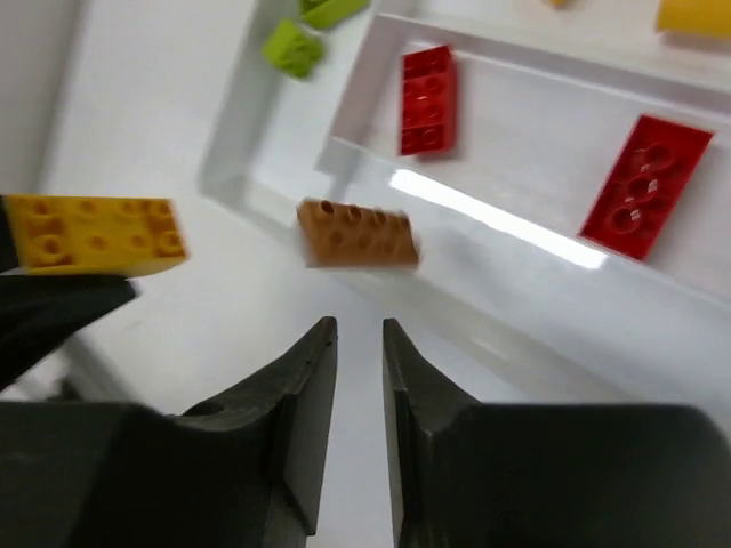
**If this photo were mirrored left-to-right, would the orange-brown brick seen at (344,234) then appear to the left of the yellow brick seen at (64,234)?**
yes

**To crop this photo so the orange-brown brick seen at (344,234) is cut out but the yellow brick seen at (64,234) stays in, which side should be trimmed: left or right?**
right

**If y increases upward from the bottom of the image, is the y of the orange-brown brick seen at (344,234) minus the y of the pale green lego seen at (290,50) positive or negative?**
negative

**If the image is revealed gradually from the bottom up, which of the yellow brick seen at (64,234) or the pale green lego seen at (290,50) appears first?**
the yellow brick

